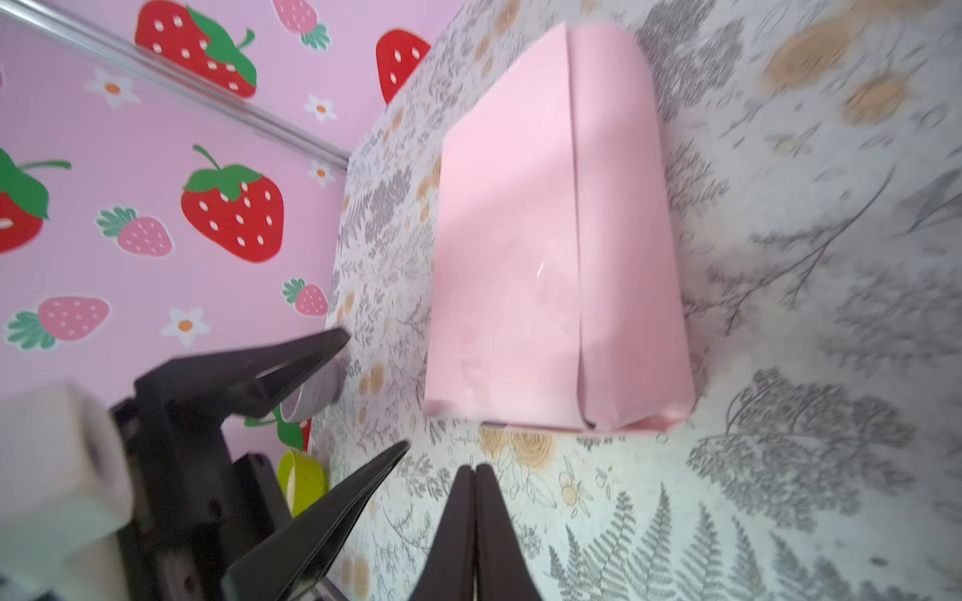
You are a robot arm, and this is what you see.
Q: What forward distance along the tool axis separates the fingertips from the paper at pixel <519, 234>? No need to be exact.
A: About 11 cm.
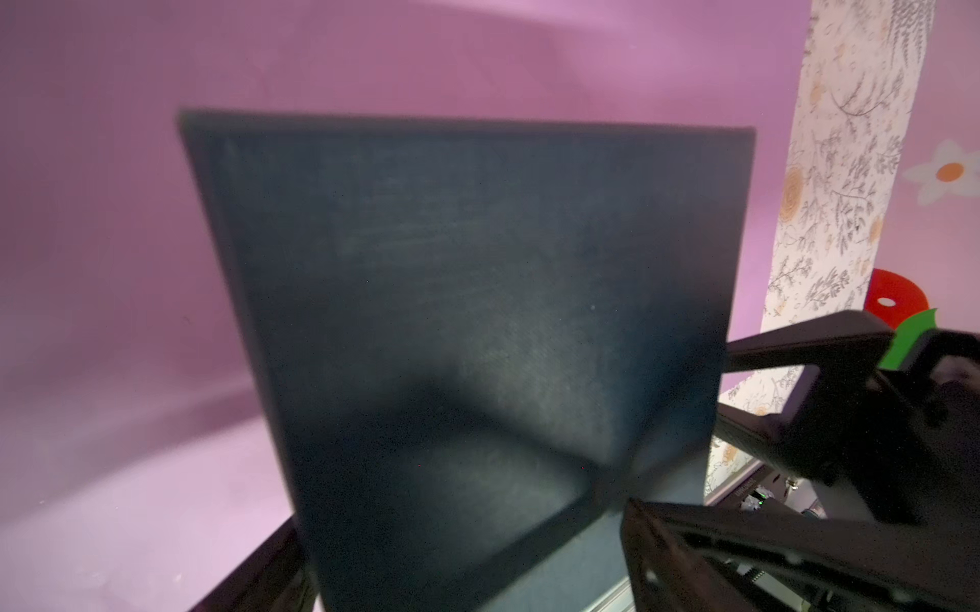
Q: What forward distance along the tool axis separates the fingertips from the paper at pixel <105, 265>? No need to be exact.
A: About 3 cm.
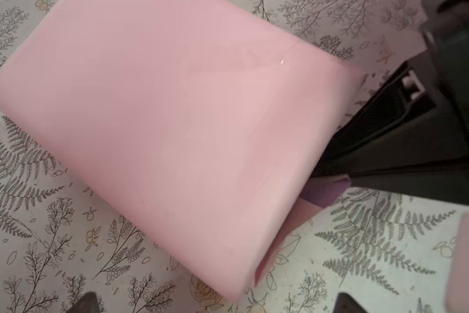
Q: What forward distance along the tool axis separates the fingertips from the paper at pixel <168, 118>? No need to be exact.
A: About 8 cm.
